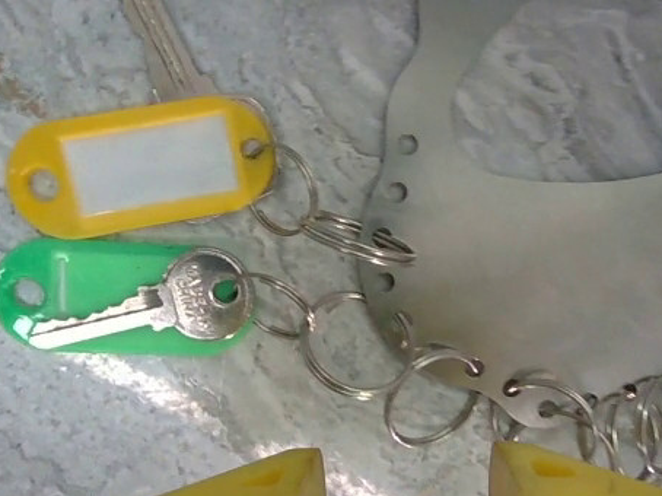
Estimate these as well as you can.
Q1. If you covered the left half of this photo with your hand, would most of the yellow tag at column 139, row 169 still be visible?
A1. No

Q2. With the camera held level facing north, which way from centre lies the green tag at column 98, row 277, east or west?
A2. West

